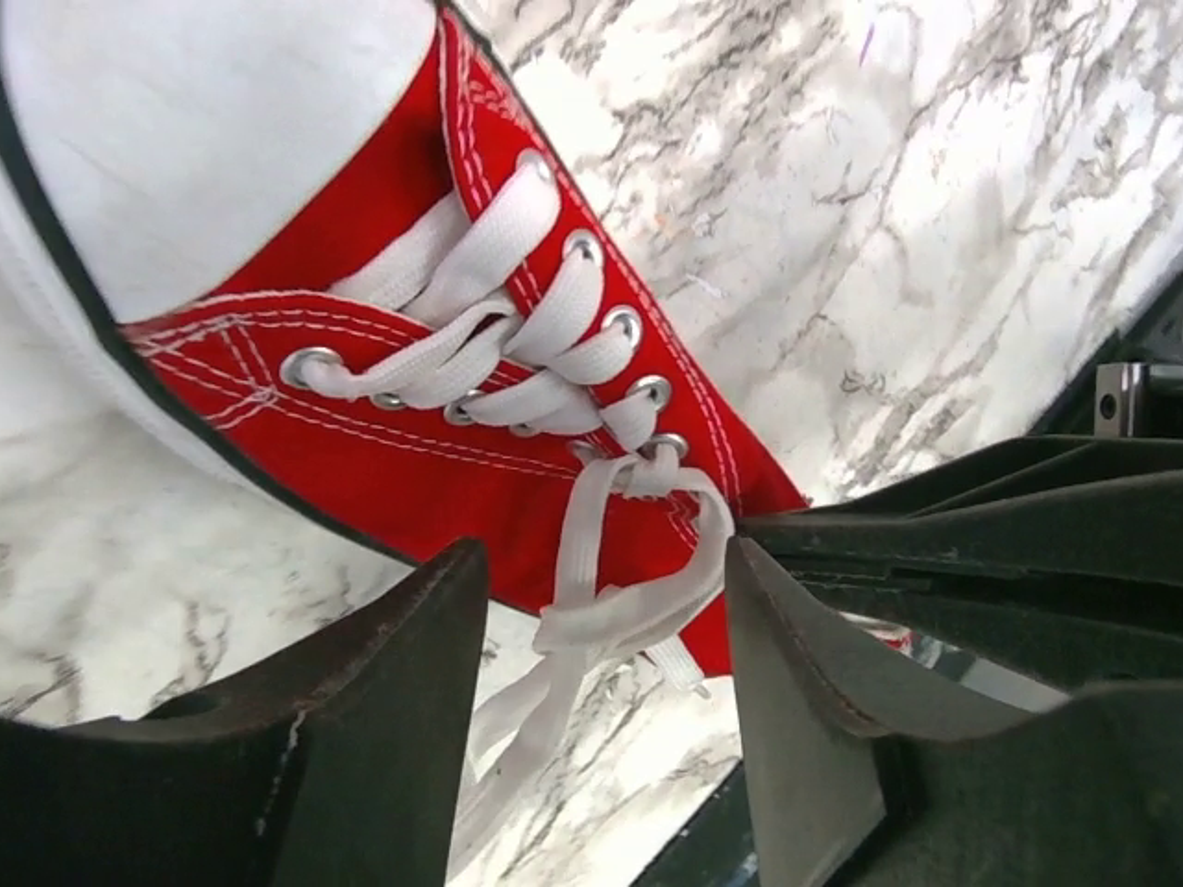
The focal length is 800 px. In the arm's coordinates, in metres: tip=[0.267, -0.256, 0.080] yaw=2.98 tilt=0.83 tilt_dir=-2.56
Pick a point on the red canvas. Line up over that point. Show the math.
Red canvas: pixel (407, 453)
Spot straight below the gripper: (505, 496)
Offset right in the picture ≈ -0.022 m
Offset up in the picture ≈ 0.015 m
Picture right, in the arm's axes = (cos(yaw), sin(yaw)) = (cos(2.98), sin(2.98)) = (-0.987, 0.161)
Picture up, in the arm's axes = (-sin(yaw), cos(yaw)) = (-0.161, -0.987)
Move = offset right × picture right + offset up × picture up = -0.022 × (-0.987, 0.161) + 0.015 × (-0.161, -0.987) = (0.019, -0.018) m
New position = tip + move = (0.267, -0.256) + (0.019, -0.018) = (0.286, -0.274) m
Distance to move = √(0.019² + (-0.018)²) = 0.026 m
Lined up to begin with (within 0.02 m)? 0.026 ≥ 0.02, so no
